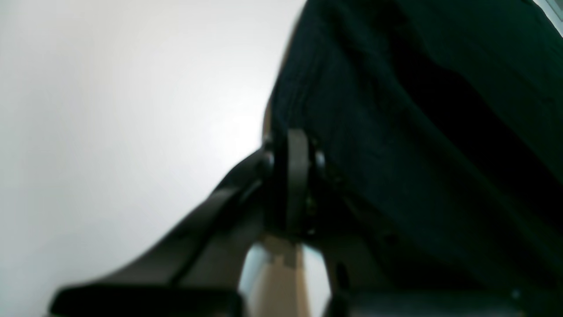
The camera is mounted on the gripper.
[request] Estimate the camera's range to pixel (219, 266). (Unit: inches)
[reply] 2.6 in
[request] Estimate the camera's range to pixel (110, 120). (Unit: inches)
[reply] 3.9 in
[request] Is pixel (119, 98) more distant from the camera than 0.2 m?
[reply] no
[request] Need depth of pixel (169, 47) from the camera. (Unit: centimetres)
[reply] 11.7 cm
